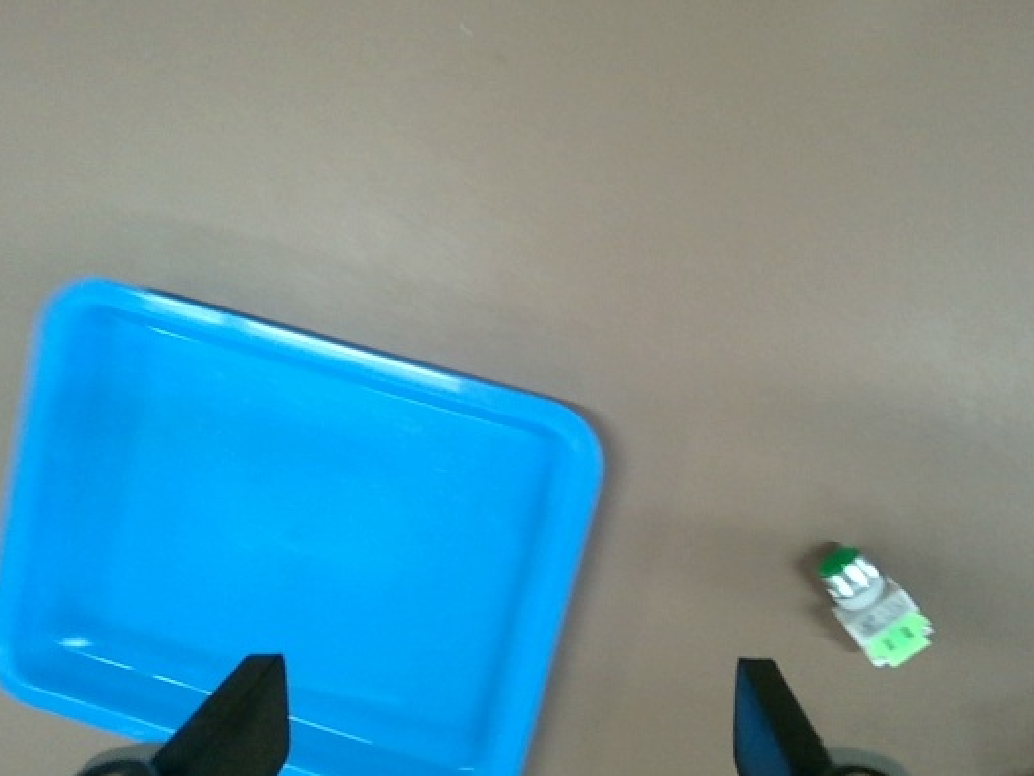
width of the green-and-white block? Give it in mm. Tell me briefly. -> The span of the green-and-white block from edge to edge is 36 mm.
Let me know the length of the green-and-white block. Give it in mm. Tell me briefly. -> The estimated length of the green-and-white block is 67 mm.
